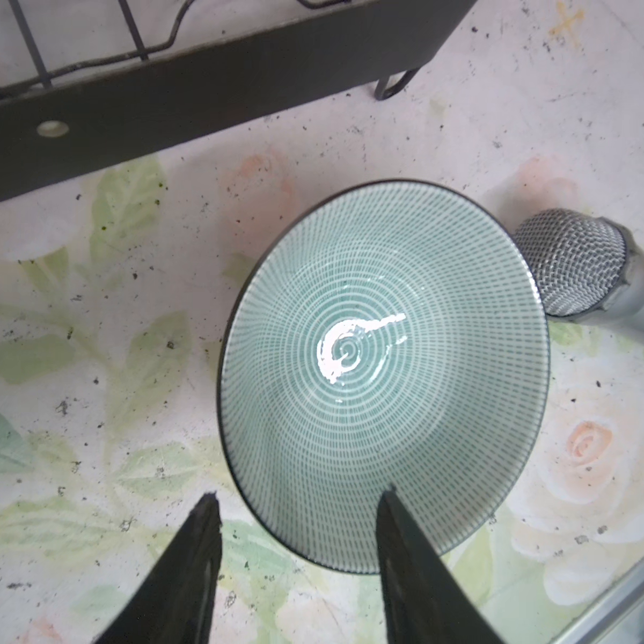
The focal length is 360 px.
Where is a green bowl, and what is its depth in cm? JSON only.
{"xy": [383, 373], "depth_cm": 15.8}
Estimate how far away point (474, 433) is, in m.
0.139
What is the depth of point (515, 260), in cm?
12.0
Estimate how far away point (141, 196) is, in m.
0.165
